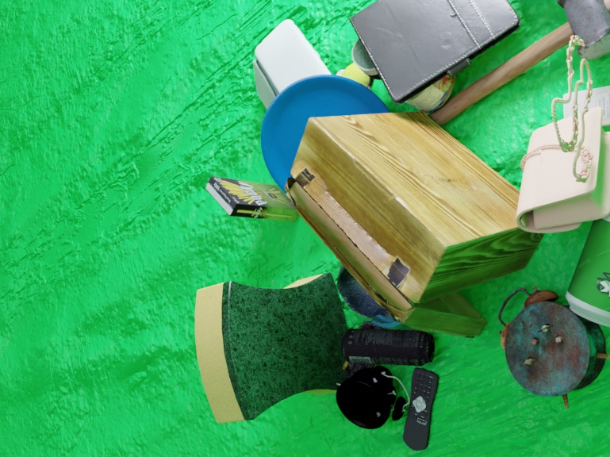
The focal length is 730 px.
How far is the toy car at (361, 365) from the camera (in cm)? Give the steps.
Opposite edges: (363, 321), (357, 371)
True size ≈ 7.9 cm
Size in pixels = √((363 - 357)² + (371 - 321)²) = 50 px
Distance from the camera = focal length · true size / size in pixels = 730 · 7.9 / 50 = 115.3 cm
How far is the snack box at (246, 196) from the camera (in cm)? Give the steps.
Opposite edges: (211, 195), (294, 206)
True size ≈ 14.4 cm
Size in pixels = √((294 - 211)² + (206 - 195)²) = 84 px
Distance from the camera = focal length · true size / size in pixels = 730 · 14.4 / 84 = 125.1 cm
